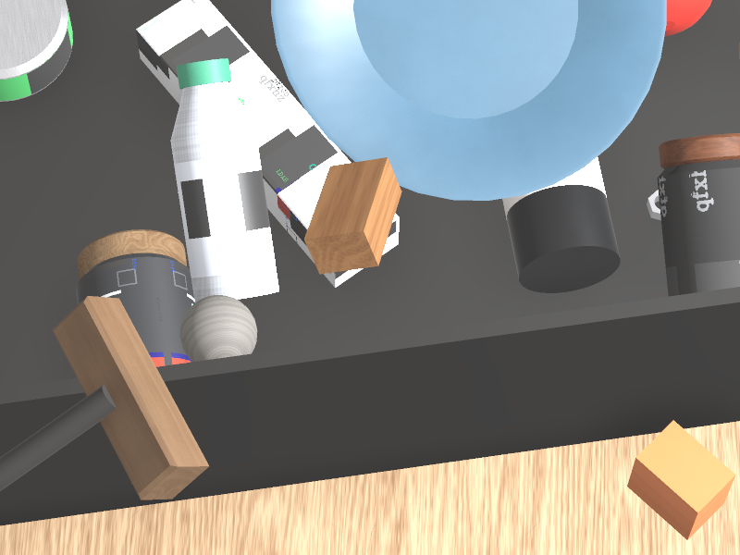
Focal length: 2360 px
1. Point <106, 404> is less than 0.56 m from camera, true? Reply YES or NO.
NO.
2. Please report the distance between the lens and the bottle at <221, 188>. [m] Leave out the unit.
1.32
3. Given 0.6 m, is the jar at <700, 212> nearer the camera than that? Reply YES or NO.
NO.
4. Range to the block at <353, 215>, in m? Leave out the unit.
1.26
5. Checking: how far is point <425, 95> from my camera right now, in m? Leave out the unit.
1.33
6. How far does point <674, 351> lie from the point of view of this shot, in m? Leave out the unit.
1.26
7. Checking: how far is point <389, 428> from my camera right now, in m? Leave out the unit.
1.29
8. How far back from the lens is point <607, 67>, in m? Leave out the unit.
1.34
